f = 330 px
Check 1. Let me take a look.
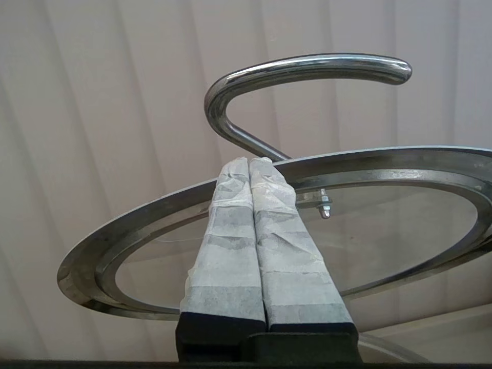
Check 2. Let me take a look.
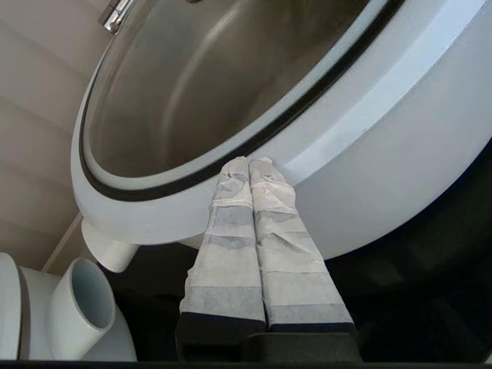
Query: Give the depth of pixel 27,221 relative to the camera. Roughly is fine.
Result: 431 mm
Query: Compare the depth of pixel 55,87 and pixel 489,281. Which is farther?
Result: pixel 55,87
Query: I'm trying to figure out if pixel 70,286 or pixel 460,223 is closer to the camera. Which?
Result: pixel 460,223
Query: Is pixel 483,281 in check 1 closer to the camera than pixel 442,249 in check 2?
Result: nope
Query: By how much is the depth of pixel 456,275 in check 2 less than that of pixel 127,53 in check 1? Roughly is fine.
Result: 134 mm
